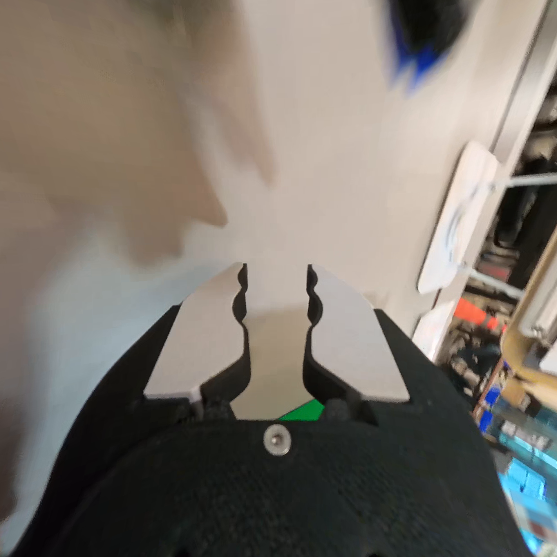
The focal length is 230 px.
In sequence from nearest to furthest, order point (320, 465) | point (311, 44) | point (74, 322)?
point (320, 465) < point (74, 322) < point (311, 44)

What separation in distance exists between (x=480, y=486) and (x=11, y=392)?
0.600ft

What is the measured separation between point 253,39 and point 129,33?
62 millimetres

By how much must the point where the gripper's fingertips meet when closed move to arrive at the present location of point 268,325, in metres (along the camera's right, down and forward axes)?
(-0.009, 0.049, 0.059)

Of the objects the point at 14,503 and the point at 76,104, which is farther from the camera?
the point at 14,503

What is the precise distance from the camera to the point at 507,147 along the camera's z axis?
1.372ft

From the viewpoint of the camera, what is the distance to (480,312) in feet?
8.24

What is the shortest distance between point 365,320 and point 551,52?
647 mm

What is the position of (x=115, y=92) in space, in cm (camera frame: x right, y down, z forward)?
(-7.0, -8.0, 10.1)

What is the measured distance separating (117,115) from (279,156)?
9.1 centimetres

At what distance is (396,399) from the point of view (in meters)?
0.06

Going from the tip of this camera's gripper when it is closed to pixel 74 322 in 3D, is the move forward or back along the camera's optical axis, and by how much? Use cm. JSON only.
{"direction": "back", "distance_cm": 2.6}

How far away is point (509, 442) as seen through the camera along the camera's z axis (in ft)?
13.33

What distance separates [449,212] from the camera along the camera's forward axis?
352 mm

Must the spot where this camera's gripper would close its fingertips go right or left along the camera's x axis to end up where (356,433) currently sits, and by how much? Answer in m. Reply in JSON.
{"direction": "right", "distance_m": 0.018}

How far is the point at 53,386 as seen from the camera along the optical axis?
12.3cm

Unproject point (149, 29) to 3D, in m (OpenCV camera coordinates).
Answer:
(-0.055, -0.107, 0.101)

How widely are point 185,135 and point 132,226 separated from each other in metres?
0.05

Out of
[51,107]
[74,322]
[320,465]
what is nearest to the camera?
[320,465]

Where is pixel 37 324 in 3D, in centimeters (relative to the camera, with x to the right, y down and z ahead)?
(-11.4, 2.2, 11.1)

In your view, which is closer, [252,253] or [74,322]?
[74,322]

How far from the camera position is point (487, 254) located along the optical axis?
10.669 ft

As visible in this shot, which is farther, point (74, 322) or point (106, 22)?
point (74, 322)

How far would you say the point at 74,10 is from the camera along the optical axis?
0.09 meters

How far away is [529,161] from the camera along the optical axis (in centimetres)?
147.5

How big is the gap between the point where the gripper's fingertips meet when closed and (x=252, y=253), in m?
0.03

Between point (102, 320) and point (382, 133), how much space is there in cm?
25.8
